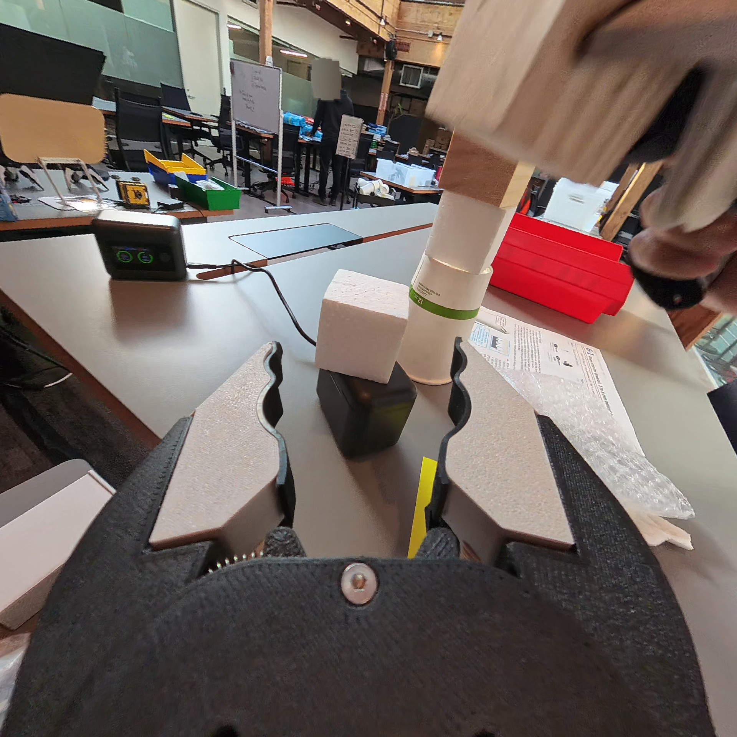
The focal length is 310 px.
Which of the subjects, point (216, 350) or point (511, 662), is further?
point (216, 350)

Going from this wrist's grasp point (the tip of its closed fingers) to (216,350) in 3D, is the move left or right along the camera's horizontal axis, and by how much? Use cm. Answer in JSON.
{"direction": "left", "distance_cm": 13.6}

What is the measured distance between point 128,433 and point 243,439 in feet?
5.206

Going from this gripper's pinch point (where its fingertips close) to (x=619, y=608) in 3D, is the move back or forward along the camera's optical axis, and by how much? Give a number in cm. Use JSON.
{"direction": "back", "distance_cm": 10.2}

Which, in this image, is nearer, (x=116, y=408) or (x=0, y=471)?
(x=116, y=408)

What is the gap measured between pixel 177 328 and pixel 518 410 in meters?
0.304

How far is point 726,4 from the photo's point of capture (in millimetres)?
66

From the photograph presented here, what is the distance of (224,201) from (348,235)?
1.430m

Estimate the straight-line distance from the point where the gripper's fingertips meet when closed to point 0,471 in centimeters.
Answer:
164.8

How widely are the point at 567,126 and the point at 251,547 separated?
0.458 ft

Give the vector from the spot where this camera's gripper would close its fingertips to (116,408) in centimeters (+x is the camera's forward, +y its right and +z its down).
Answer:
(7.4, -18.4, 4.3)

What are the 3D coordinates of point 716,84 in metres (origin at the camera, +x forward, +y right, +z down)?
(0.082, 0.092, -0.075)

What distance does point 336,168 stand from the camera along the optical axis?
15.153 feet

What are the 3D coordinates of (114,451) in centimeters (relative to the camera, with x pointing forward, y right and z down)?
(122.5, -100.4, 32.9)

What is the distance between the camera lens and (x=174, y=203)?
1526 millimetres

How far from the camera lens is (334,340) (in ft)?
0.594

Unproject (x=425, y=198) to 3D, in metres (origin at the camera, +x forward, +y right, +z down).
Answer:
(3.851, 0.710, -2.115)

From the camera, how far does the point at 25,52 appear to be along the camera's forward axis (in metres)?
0.967

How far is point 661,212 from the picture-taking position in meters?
0.107

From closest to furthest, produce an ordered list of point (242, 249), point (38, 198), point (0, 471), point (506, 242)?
point (242, 249), point (506, 242), point (0, 471), point (38, 198)

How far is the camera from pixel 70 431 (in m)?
1.255

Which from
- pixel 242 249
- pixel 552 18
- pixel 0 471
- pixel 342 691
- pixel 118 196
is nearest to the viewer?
pixel 342 691

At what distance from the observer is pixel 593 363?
0.414 metres

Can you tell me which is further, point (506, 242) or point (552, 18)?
point (506, 242)

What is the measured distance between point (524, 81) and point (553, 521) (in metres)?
0.107

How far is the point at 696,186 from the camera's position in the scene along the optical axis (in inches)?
3.85

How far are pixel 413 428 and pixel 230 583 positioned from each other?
21.4cm
